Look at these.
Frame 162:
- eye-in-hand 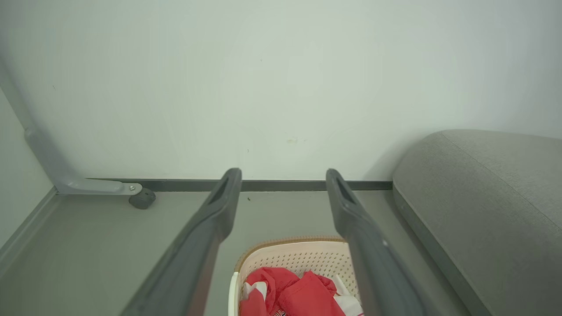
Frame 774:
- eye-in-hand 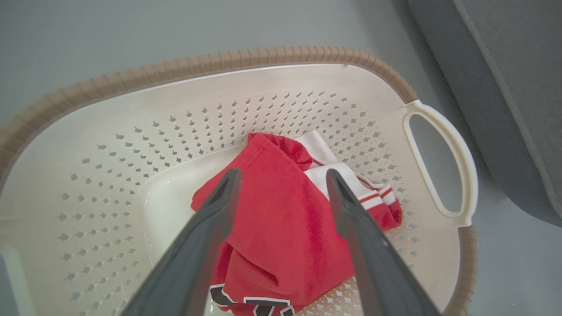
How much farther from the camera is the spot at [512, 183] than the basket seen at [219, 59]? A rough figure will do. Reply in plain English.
By about 203 millimetres.

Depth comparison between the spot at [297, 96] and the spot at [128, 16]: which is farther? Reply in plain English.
Probably the spot at [128, 16].

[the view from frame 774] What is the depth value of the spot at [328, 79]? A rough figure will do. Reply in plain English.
Close to 193 millimetres.

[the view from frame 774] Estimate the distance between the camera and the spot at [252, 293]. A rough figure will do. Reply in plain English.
196 millimetres.

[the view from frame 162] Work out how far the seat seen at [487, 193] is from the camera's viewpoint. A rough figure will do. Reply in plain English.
455 millimetres from the camera.

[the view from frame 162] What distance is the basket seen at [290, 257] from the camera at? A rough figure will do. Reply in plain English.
Somewhere near 469 millimetres.

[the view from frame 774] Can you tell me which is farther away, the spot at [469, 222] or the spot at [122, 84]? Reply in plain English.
The spot at [469, 222] is the farther one.

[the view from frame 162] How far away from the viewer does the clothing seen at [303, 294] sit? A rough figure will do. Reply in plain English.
Somewhere near 442 millimetres.

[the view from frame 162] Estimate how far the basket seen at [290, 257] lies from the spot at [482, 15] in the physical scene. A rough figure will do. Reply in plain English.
Estimated: 725 millimetres.

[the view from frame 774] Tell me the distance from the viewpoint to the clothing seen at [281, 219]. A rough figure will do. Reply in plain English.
Somewhere near 202 millimetres.

